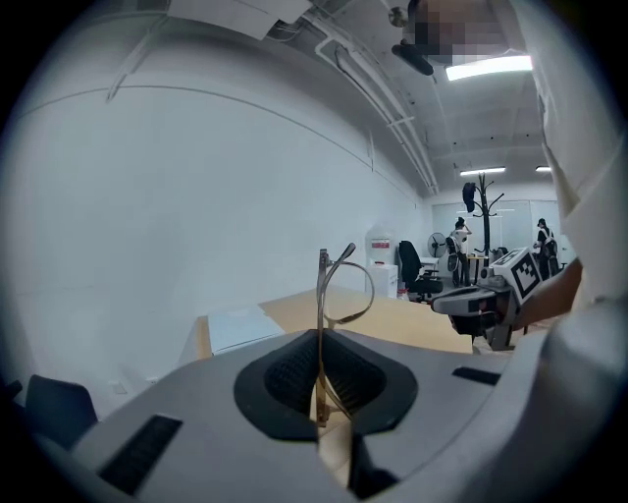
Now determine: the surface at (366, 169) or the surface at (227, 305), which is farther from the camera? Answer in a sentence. Of the surface at (366, 169) and the surface at (227, 305), the camera is farther from the surface at (366, 169).
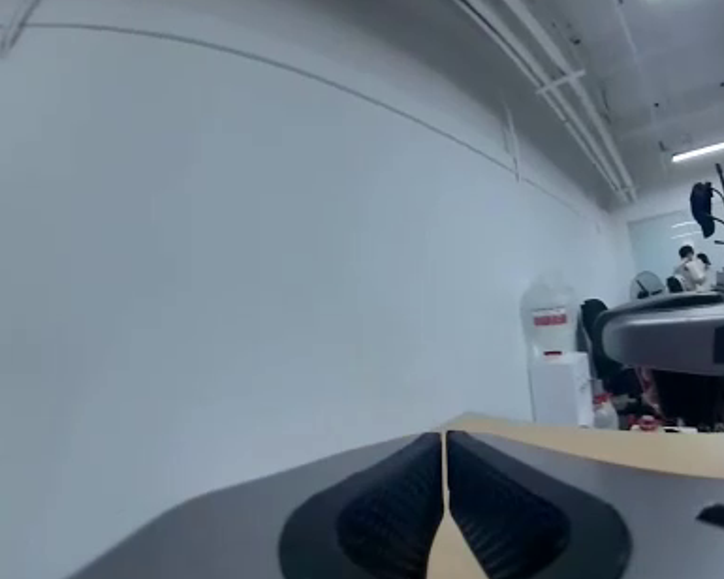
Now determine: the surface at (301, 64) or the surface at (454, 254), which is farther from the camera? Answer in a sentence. Of the surface at (301, 64) and the surface at (454, 254), the camera is farther from the surface at (454, 254).
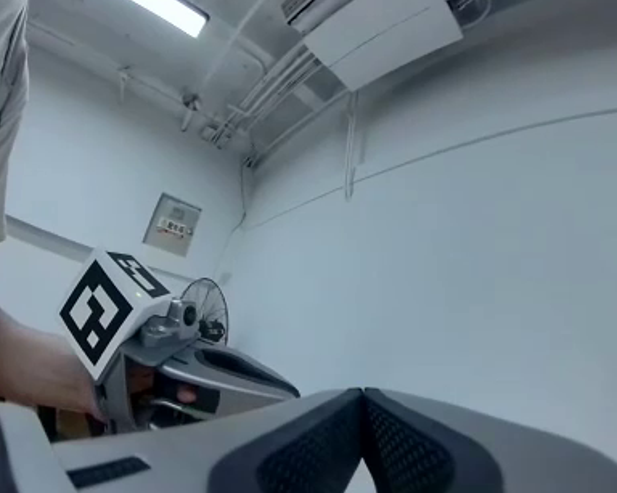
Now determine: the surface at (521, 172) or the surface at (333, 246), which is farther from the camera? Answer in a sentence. Of the surface at (521, 172) and the surface at (333, 246), the camera is farther from the surface at (333, 246).
